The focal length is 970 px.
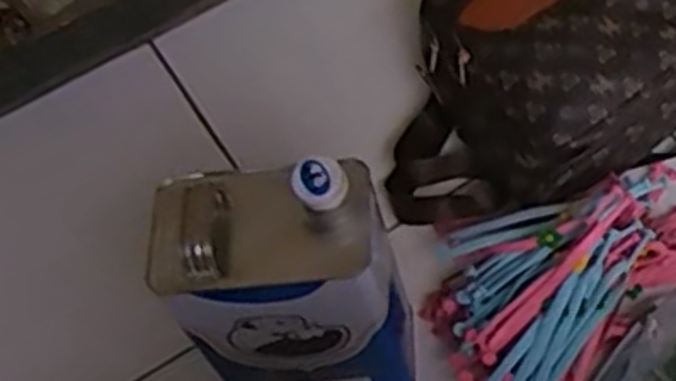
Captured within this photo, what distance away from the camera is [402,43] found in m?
1.22

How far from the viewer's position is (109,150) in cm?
118.0

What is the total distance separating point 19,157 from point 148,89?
6.29 inches

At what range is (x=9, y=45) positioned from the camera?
1.09 metres

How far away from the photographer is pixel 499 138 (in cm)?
91.4

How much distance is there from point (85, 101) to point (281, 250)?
1.604ft

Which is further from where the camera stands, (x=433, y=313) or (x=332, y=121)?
(x=332, y=121)

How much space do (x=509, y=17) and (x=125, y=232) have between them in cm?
51.0

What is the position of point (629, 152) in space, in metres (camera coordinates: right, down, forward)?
(0.278, -0.038, 0.906)

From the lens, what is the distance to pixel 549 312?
0.82m

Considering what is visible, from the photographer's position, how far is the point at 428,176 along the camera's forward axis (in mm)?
988

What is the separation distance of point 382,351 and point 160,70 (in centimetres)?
44.4

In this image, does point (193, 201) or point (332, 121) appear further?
point (332, 121)

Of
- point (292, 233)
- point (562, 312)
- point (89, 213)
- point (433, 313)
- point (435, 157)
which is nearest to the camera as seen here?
point (292, 233)

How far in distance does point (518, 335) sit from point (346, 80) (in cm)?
48.9

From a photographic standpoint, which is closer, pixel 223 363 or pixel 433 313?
pixel 223 363

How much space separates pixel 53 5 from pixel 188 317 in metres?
0.49

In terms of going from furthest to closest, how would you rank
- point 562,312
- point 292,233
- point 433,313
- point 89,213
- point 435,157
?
point 89,213 → point 435,157 → point 433,313 → point 562,312 → point 292,233

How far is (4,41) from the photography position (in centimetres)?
108.7

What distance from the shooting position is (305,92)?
1.21m

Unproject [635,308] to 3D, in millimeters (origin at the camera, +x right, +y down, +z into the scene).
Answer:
(271, 107, 853)

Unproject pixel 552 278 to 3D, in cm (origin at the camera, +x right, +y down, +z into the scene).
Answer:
(18.6, 7.6, 82.6)

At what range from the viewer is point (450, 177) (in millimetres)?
989
